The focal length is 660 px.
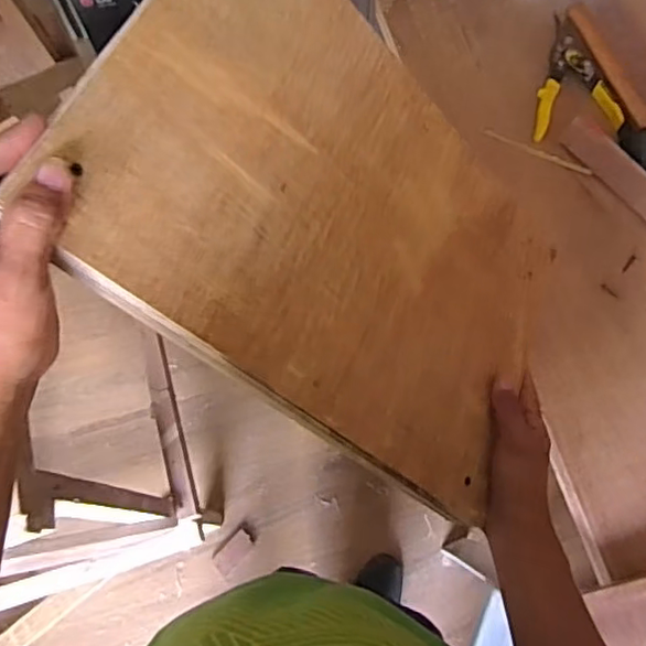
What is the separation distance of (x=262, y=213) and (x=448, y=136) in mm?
219

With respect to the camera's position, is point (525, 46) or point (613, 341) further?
point (525, 46)

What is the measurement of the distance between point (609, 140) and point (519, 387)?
0.45 meters

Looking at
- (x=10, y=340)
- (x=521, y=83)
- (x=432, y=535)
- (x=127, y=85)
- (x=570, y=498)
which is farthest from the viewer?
(x=432, y=535)

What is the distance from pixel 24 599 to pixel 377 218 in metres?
1.21

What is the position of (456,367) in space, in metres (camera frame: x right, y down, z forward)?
(0.116, 0.036, 0.563)

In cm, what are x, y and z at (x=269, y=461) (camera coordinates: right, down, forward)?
(-11.3, 29.4, 147.3)

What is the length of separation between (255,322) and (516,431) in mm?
268

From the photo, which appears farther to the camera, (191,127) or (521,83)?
(521,83)

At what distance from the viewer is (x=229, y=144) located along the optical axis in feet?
1.39

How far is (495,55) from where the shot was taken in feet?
3.12

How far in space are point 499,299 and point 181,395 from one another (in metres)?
1.11

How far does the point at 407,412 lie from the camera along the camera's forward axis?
20.58 inches

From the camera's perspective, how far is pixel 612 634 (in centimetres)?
66.6

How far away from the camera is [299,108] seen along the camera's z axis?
0.47 m

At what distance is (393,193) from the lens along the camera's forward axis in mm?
527

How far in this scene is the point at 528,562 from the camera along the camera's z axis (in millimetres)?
526

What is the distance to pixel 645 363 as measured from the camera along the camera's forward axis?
79.5 centimetres

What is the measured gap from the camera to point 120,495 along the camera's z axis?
949 millimetres

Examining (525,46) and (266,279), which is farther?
(525,46)

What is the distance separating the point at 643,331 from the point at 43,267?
718 mm

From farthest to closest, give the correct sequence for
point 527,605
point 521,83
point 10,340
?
point 521,83
point 527,605
point 10,340

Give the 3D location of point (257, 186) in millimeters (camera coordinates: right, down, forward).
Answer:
(-43, -93, 438)
